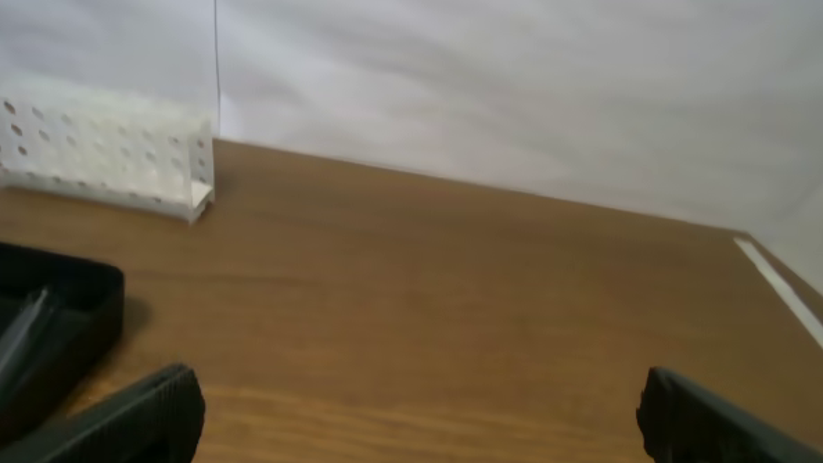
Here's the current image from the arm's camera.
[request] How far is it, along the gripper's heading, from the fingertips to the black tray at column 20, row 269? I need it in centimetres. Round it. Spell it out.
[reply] Eighteen centimetres.
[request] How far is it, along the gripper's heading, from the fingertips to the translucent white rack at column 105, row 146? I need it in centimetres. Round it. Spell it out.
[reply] Thirty-two centimetres.
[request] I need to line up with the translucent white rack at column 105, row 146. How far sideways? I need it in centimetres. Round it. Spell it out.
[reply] Twenty-eight centimetres left.
